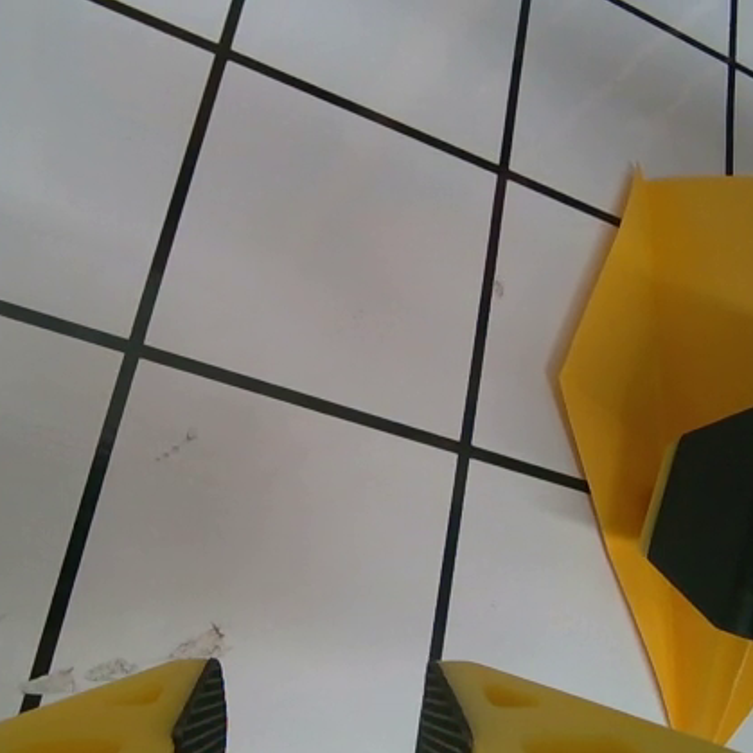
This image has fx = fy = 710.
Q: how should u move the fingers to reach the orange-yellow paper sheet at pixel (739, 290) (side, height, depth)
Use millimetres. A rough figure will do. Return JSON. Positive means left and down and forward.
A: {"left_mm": -149, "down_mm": -6, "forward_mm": 180}
